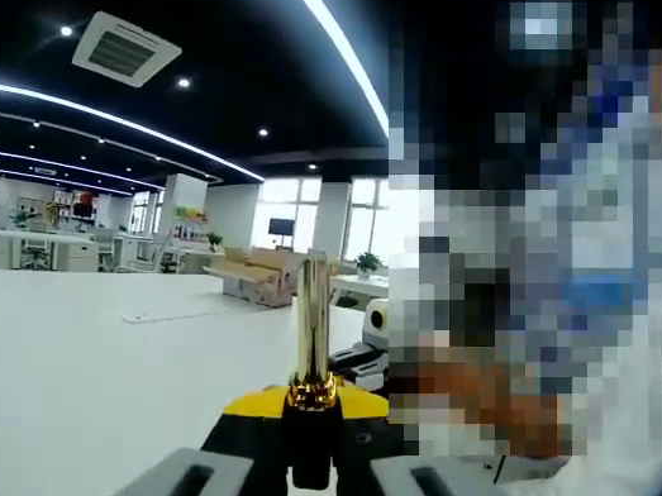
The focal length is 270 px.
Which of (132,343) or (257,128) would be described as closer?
(132,343)

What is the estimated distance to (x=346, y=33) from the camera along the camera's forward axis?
155.7cm

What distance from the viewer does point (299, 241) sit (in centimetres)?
562.5

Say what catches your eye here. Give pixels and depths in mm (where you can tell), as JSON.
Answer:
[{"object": "lipstick", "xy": [313, 377], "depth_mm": 88}, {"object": "white desk", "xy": [52, 371]}]

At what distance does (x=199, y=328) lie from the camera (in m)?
0.512

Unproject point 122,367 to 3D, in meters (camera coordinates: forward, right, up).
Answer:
(0.263, -0.293, -0.168)

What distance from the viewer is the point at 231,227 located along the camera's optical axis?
6.045m

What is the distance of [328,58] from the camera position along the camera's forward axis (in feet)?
7.505

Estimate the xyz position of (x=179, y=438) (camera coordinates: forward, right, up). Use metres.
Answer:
(0.179, -0.145, -0.186)

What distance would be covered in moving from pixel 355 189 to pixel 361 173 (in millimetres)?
352

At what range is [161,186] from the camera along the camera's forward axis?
549.0 cm

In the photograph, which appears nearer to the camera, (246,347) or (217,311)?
(246,347)

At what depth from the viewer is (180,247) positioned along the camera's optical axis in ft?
13.413

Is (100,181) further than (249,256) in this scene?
Yes

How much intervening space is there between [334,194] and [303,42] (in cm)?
361.4

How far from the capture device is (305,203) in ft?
18.786

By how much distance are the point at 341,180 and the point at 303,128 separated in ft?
5.934

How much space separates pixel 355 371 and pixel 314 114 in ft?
12.401
